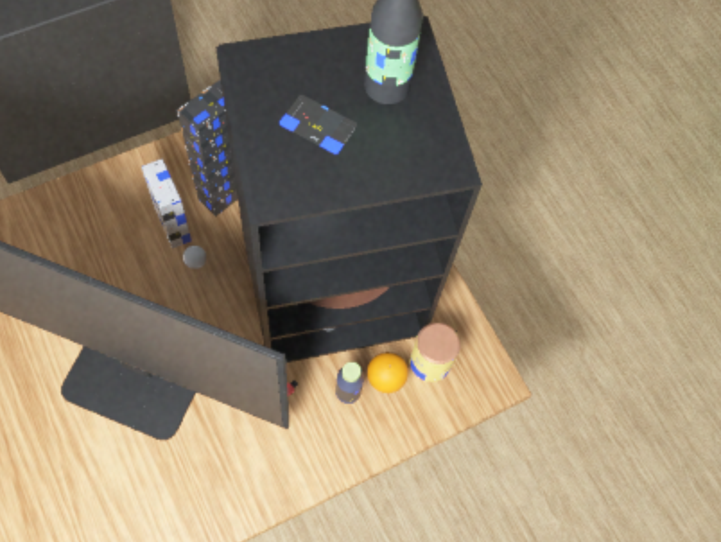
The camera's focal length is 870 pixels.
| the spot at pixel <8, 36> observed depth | 6.6 ft |
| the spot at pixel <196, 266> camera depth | 5.2 ft |
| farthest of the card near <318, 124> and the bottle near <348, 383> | The bottle |
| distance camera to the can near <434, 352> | 4.8 ft |
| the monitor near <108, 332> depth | 4.3 ft |
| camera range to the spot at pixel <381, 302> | 4.8 ft |
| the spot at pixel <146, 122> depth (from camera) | 8.4 ft |
